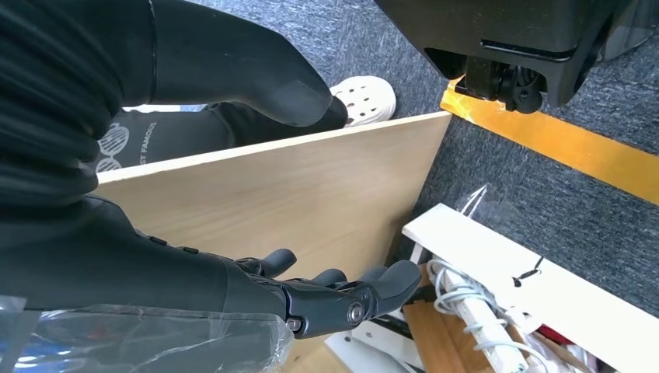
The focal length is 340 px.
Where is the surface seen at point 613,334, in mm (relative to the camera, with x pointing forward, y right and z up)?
(448, 384, -194)

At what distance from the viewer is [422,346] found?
53.4 cm

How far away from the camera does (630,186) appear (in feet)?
1.549

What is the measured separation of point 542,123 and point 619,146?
101 mm

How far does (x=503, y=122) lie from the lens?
0.548m

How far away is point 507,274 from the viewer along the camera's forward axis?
0.510m

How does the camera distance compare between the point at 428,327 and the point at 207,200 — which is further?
the point at 428,327

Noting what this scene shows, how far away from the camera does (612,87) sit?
1.484 ft

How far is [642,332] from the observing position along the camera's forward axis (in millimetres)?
460

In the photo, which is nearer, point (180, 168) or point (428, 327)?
point (180, 168)

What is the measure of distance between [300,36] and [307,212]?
1.809 ft

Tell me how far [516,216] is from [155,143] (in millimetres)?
569

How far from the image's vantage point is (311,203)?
421mm

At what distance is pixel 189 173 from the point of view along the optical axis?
0.936ft

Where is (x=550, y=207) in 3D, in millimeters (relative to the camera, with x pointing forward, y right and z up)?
(539, 359, -27)

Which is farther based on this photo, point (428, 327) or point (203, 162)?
point (428, 327)

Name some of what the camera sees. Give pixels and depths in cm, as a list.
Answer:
- power strip (482, 327): 46.3 cm

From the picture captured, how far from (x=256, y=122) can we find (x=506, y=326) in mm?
461
